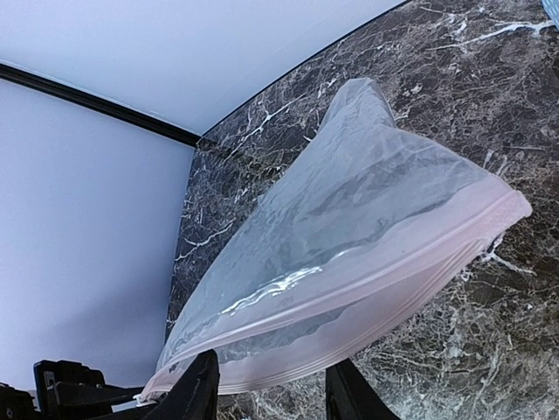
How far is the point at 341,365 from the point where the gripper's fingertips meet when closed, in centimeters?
2.5

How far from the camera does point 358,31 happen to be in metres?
0.413

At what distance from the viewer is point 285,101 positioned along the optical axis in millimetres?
526

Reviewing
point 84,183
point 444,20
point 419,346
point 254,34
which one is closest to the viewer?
point 419,346

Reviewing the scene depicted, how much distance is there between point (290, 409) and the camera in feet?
1.078

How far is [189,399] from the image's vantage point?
0.206 feet

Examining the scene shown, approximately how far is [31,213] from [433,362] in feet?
2.715

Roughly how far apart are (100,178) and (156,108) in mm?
244

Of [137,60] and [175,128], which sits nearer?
[137,60]

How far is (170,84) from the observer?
0.651 meters

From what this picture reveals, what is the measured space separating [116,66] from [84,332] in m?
0.650

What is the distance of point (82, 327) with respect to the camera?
0.605m

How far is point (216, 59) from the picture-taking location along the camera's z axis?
566 mm

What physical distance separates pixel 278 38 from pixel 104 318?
753 mm

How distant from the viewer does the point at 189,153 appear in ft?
2.918

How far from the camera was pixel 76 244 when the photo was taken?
0.638 m

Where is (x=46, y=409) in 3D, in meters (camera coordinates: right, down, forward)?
(-0.177, 0.156, 0.152)

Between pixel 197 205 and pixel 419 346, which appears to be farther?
pixel 197 205

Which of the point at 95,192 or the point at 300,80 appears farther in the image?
the point at 95,192

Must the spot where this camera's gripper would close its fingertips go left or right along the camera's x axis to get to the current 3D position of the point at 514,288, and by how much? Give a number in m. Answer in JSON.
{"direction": "right", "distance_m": 0.200}

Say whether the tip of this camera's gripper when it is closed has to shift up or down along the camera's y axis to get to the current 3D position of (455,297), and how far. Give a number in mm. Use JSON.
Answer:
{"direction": "down", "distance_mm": 25}

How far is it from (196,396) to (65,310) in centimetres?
74.0

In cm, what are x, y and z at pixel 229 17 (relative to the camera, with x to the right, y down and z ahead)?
(-7.5, -34.6, 45.7)

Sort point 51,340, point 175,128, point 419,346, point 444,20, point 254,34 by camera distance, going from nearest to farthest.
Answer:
1. point 419,346
2. point 444,20
3. point 254,34
4. point 51,340
5. point 175,128

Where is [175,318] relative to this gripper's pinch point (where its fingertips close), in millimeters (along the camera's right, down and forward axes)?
(-232, 206, 571)

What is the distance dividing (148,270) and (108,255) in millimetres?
118

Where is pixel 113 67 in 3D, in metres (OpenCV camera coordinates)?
(-0.376, -0.340, 0.592)
